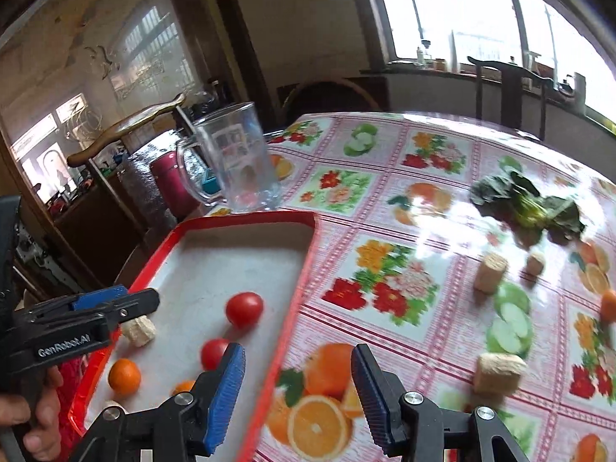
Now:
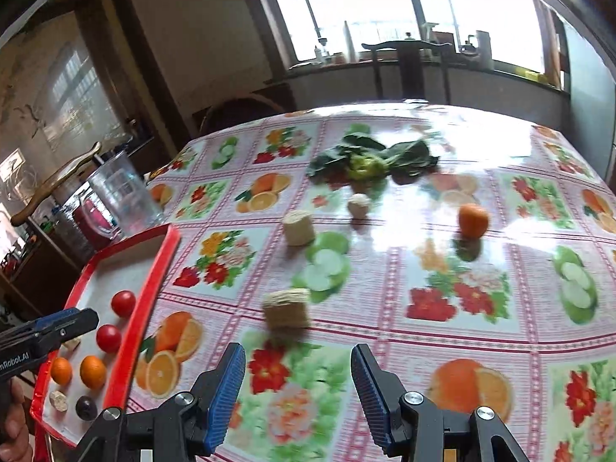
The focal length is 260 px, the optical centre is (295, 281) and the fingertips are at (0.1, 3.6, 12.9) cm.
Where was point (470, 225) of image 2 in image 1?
[609, 310]
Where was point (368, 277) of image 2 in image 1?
[547, 347]
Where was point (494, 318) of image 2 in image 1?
[611, 400]
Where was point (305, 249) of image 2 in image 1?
[492, 298]
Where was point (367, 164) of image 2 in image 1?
[539, 215]
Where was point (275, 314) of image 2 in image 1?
[490, 380]
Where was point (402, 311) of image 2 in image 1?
[567, 385]
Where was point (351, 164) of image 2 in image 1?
[521, 208]
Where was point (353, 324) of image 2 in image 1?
[537, 395]
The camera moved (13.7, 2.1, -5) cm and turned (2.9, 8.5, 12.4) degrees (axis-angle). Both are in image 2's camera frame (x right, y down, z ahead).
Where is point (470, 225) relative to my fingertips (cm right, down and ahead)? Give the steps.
Match in image 1: (609, 310)
Lens distortion: too large to triangulate
Depth by eye: about 19.5 cm
Right of the camera: about 16.1 cm
Down from the camera: about -5.1 cm
From the fingertips = (right, down, depth) - fingertips = (16.1, -5.1, 19.5) - (0.1, 3.6, 12.9) = (16.0, -8.7, 6.6) cm
Between the fingers? no
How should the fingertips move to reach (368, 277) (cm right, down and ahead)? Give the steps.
Match in image 1: (547, 347)
Lens distortion: too large to triangulate
Depth by eye: about 21.2 cm
Right of the camera: about 6.2 cm
Down from the camera: about -0.3 cm
From the fingertips = (right, down, depth) - fingertips = (6.2, -0.3, 21.2) - (0.1, 3.6, 12.9) = (6.1, -3.9, 8.3) cm
Between the fingers? no
